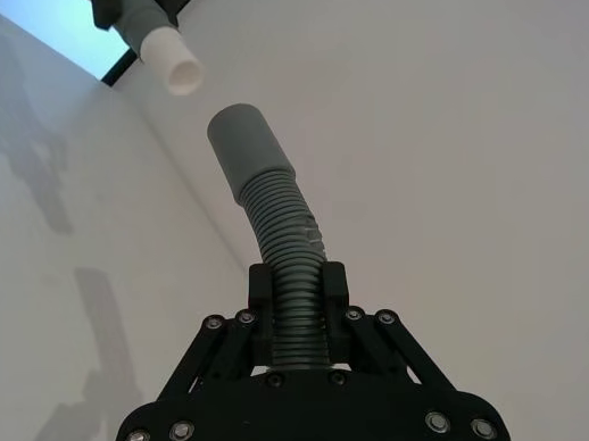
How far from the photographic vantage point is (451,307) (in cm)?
57.3

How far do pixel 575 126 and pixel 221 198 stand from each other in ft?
1.635

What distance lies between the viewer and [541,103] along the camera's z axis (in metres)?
0.591

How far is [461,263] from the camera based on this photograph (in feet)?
1.909

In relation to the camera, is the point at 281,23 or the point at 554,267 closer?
the point at 554,267

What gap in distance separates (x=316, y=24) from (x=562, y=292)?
0.537 meters

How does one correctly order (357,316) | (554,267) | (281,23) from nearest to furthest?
(357,316), (554,267), (281,23)

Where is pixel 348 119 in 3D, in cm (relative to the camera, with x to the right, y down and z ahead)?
(8.0, -15.1, 67.2)

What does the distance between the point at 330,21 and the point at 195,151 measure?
31.1cm

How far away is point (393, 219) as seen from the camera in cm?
62.0

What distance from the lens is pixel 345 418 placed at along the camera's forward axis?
10.7 cm

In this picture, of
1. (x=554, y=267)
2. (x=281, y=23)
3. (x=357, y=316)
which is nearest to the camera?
(x=357, y=316)

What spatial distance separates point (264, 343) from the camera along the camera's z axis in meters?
0.142

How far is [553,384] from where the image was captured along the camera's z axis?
0.523 metres

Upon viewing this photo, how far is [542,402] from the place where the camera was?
1.717 ft

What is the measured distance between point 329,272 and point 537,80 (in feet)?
1.894

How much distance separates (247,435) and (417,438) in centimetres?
3.9

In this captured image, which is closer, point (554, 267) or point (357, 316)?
point (357, 316)

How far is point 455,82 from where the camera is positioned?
0.640 m

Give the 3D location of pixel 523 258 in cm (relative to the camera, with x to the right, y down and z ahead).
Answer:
(28.0, 4.7, 55.3)

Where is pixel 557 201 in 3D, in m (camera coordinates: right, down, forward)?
(0.322, -0.023, 0.554)

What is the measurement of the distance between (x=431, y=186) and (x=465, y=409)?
0.531 m

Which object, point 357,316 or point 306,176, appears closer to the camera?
point 357,316
